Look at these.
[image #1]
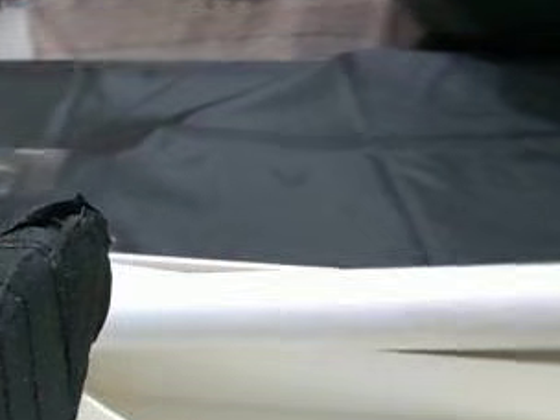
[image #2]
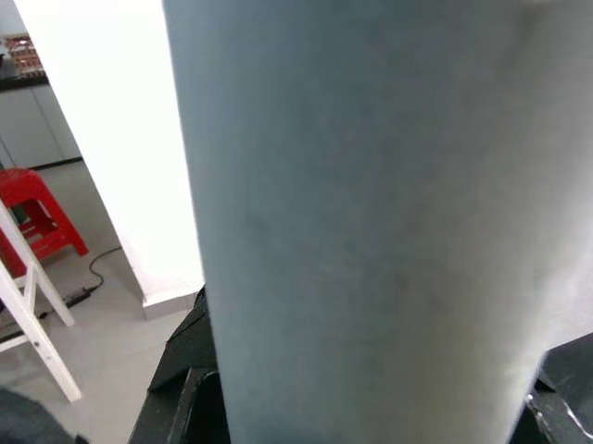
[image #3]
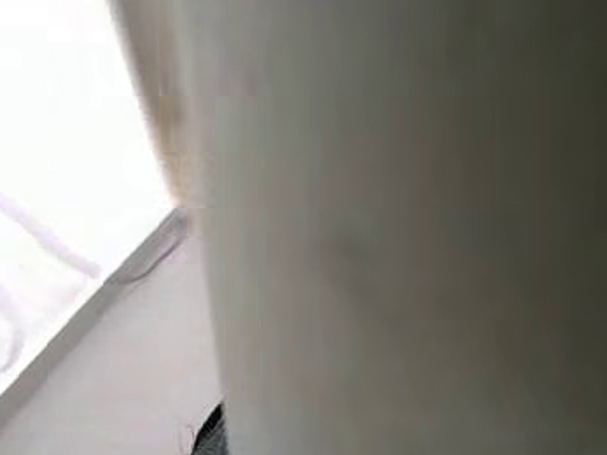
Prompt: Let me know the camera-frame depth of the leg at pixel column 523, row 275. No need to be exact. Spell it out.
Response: four centimetres

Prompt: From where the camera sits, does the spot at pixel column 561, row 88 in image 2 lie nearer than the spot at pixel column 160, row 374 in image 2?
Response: yes

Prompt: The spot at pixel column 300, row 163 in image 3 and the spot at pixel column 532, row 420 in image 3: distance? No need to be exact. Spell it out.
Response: two centimetres

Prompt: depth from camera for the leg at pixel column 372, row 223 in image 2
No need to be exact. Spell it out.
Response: five centimetres

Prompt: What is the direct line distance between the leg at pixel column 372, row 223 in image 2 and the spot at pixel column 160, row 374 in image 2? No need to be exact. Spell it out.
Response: five centimetres

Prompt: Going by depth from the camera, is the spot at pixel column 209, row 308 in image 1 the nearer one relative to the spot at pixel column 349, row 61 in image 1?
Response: yes

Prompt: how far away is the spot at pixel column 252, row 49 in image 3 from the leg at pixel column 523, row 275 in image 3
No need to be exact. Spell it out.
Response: two centimetres

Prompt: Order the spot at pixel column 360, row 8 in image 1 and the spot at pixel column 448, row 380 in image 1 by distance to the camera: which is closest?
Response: the spot at pixel column 448, row 380 in image 1

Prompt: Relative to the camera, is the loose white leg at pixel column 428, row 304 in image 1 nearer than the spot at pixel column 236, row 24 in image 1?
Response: yes

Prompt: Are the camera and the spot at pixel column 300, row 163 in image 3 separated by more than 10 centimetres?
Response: no

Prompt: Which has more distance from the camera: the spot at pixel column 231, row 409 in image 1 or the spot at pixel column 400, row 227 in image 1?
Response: the spot at pixel column 400, row 227 in image 1

